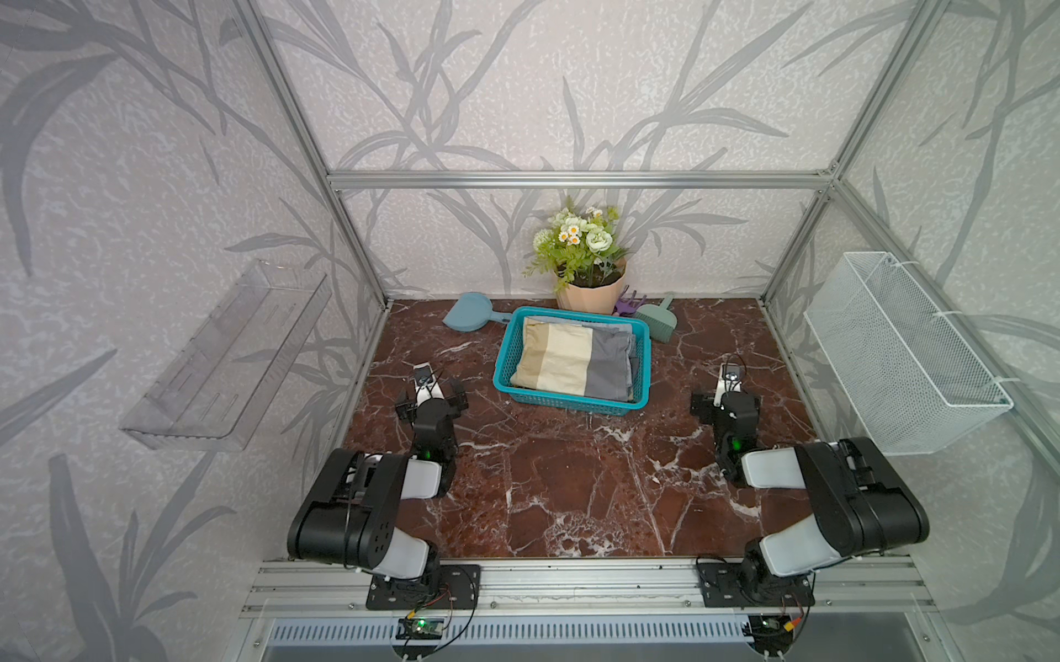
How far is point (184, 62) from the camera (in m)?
0.624
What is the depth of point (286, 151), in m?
0.851
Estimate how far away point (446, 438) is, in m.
0.734
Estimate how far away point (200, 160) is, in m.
0.652
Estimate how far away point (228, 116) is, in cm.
70.7
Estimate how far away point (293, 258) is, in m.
0.878
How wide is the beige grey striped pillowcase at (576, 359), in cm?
27.8
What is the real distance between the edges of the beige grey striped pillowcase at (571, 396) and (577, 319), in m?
0.207
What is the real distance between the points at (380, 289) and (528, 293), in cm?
44.8
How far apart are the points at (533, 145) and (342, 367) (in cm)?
74.2
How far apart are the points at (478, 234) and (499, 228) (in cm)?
6.4
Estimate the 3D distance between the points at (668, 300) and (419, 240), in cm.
74.2
